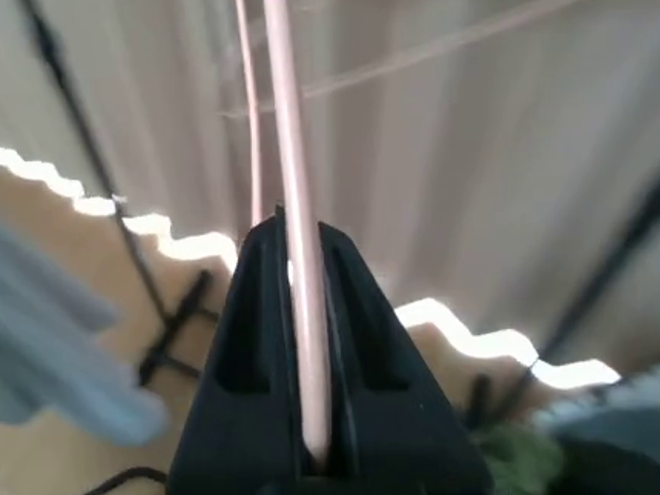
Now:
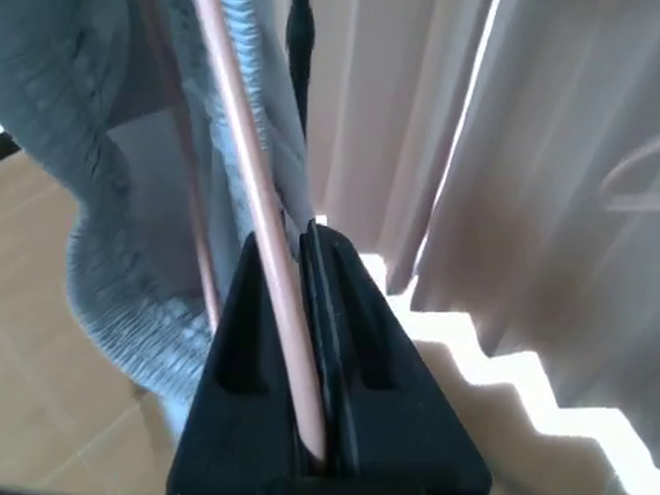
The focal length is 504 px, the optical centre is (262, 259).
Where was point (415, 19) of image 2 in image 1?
[152, 10]
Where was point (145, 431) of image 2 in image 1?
[49, 445]
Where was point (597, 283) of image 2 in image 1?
[374, 191]
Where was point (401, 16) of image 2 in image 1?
[140, 10]
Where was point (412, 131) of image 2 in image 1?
[192, 105]
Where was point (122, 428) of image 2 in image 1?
[25, 450]
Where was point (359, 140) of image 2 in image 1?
[157, 125]
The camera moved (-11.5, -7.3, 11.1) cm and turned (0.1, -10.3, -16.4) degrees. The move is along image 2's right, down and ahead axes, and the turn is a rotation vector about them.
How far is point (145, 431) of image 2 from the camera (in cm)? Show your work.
Same point in image 1: (49, 445)
Lens distortion: small
Corrected for the turn = (49, 445) rotated by (-0.1, 10.3, 16.4) degrees = (108, 383)
Disparity in y = 383 - 431 = -48 px
Pixels from centre = 383 - 259 = 124 px
Depth = (focal length · move down - pixels from centre · move ahead) / disparity = (504 · (-7.3) - 124 · 11.1) / (-48) = (-3679.2 - 1376.4) / (-48) = -5055.6 / (-48) = 105.3 cm
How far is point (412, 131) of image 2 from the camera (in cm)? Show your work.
Same point in image 1: (192, 105)
Lens distortion: small
Corrected for the turn = (192, 105) rotated by (-0.1, 10.3, 16.4) degrees = (328, 106)
Disparity in x = 328 - 412 = -84 px
Pixels from centre = 328 - 262 = 66 px
Depth = (focal length · move right - pixels from centre · move ahead) / disparity = (504 · (-11.5) - 66 · 11.1) / (-84) = (-5796 - 732.6) / (-84) = -6528.6 / (-84) = 77.7 cm
